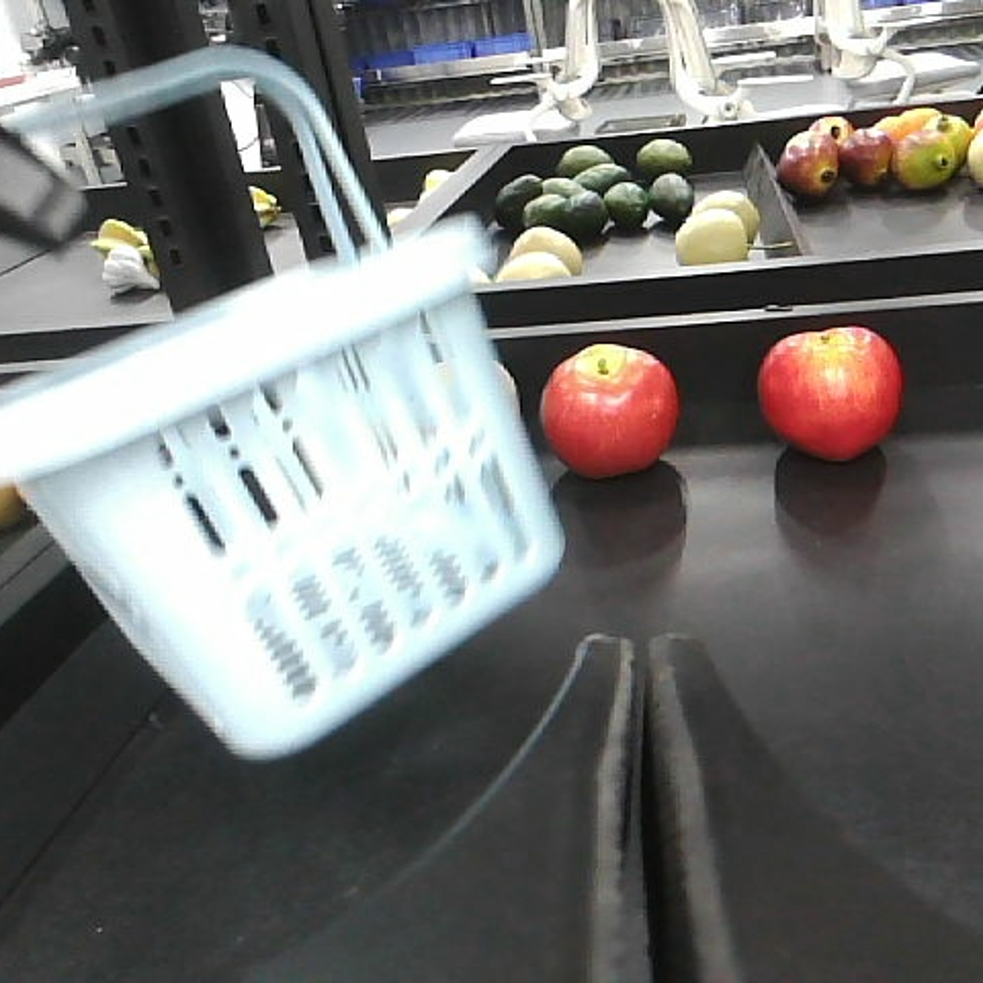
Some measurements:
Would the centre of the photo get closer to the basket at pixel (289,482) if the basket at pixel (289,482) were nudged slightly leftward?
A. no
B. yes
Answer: A
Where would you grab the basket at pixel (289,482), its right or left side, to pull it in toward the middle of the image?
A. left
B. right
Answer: B
